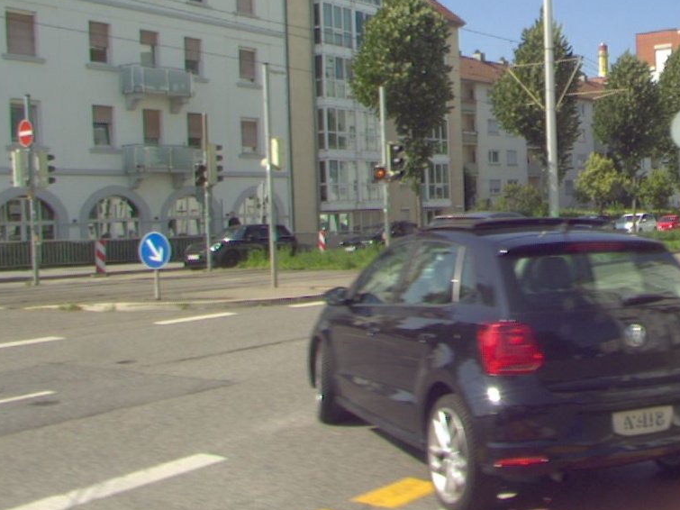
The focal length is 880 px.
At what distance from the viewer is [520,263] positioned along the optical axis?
4439mm

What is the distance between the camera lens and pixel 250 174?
46.7 m

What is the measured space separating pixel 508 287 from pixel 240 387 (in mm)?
4627

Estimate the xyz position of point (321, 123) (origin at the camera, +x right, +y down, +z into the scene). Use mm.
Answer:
(-846, -7418, 53196)

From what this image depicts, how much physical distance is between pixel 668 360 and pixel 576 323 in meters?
0.58

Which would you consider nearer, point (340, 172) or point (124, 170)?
point (124, 170)

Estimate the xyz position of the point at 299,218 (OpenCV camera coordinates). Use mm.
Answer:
(-1969, -1889, 49068)

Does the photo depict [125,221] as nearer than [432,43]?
No

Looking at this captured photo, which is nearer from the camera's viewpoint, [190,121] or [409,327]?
[409,327]

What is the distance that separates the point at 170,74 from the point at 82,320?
30.5m

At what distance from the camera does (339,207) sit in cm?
5017

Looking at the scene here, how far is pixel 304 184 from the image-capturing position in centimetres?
4934

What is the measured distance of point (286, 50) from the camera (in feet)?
159

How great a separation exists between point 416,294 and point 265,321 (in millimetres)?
8146

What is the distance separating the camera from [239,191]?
152 ft

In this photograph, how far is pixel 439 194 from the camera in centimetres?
5724

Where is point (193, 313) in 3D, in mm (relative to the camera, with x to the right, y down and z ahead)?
(-2135, 846, 14448)

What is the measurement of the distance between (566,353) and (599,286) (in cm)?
181

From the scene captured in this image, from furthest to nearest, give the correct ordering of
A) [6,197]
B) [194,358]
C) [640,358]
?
[6,197]
[194,358]
[640,358]

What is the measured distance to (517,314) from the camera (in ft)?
13.7

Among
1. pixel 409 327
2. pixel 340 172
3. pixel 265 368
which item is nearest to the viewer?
pixel 409 327

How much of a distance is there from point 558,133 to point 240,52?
16544 mm

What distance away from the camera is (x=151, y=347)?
11.2m
